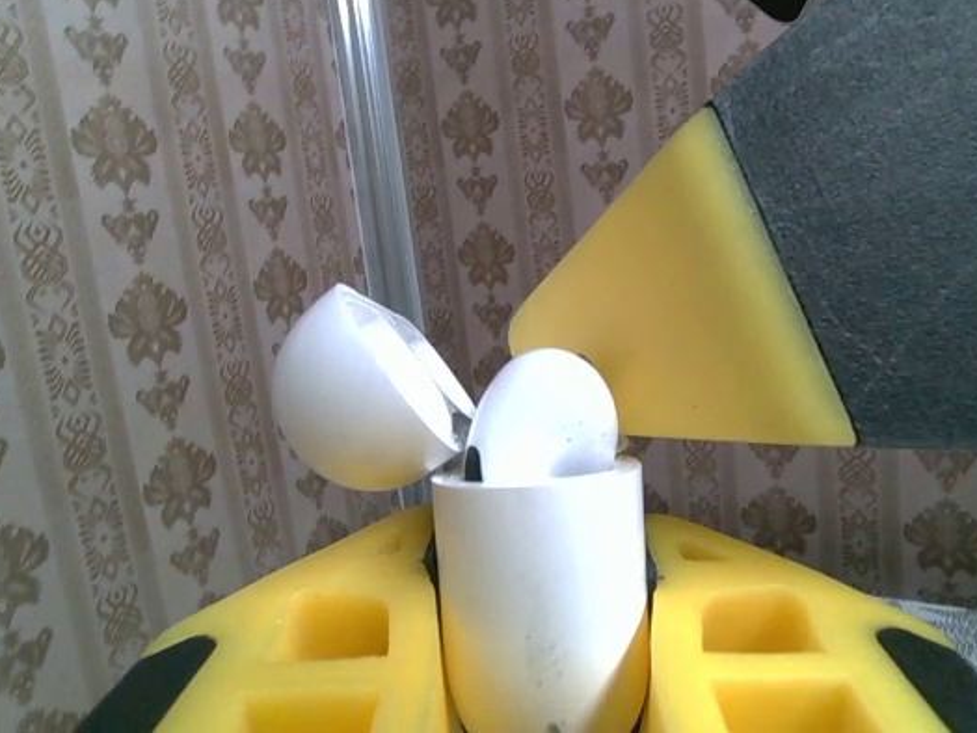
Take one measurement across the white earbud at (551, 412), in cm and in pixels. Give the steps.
Actual size ≈ 1.5 cm
Edges: (472, 424), (614, 404)
Size in pixels = √((614 - 472)² + (424 - 404)²) = 143 px
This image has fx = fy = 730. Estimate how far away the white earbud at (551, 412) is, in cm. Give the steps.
Distance from the camera = focal length × actual size / size in pixels = 730 × 1.5 / 143 = 7.7 cm
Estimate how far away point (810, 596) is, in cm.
6.8
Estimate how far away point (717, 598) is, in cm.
7.1
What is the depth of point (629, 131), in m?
0.679
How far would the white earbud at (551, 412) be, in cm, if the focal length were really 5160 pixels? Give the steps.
Distance from the camera = focal length × actual size / size in pixels = 5160 × 1.5 / 143 = 54.1 cm
